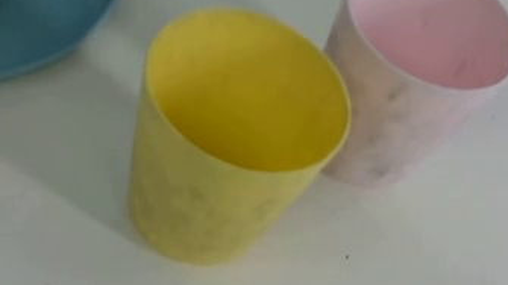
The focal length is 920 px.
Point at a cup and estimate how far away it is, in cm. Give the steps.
Location: (246, 114)
Endpoints: (221, 261), (260, 14)
Apparent size = √((260 - 221)² + (261 - 14)²) = 250 px
Physical size ≈ 9.9 cm
Depth = focal length × physical size / apparent size = 920 × 9.9 / 250 = 36.4 cm
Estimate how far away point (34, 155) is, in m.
0.386
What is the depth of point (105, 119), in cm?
40.8
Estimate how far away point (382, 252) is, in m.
0.412
